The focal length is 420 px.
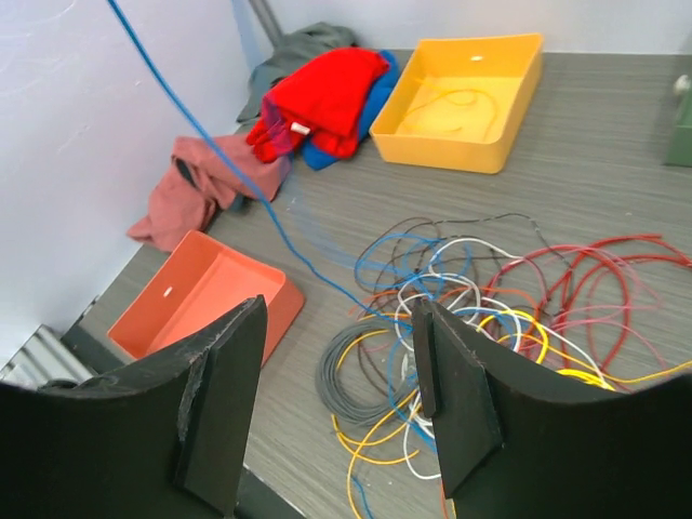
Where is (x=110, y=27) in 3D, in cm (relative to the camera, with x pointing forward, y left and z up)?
(66.6, 37.6, 36.8)

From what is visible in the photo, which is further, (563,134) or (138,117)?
(138,117)

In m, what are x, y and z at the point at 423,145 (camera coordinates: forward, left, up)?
(0.559, -0.100, 0.150)

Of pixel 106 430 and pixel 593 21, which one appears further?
pixel 593 21

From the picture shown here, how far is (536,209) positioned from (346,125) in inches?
11.75

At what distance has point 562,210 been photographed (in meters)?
0.488

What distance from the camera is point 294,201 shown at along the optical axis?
0.659m

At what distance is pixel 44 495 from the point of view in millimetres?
48

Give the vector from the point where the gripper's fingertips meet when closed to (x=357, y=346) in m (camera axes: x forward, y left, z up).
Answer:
(0.340, -0.014, -0.083)

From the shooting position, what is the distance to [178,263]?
60.2cm

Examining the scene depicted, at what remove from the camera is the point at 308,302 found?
54.8 cm

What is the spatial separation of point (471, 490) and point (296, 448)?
1.326ft

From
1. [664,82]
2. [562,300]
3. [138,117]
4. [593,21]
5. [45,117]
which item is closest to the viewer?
[562,300]

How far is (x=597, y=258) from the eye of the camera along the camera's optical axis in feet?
1.446

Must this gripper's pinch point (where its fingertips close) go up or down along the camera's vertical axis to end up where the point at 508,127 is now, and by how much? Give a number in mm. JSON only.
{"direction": "up", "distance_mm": 183}

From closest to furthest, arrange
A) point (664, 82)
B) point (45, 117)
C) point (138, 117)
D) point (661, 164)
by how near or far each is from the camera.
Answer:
point (661, 164), point (664, 82), point (45, 117), point (138, 117)

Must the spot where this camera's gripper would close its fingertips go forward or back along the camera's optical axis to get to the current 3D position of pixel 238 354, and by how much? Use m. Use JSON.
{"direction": "back", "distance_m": 0.036}

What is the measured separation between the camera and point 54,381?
62.8 centimetres

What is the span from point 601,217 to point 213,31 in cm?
74.3

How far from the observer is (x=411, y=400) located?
424 mm

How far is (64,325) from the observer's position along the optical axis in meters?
0.745

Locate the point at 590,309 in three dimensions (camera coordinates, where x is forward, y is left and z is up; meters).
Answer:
(0.418, -0.242, -0.050)

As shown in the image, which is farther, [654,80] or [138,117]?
[138,117]

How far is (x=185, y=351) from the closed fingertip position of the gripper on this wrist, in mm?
65

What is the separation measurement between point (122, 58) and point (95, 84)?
0.209 feet

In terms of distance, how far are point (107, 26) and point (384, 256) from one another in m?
0.574

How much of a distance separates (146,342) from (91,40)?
47.5 centimetres
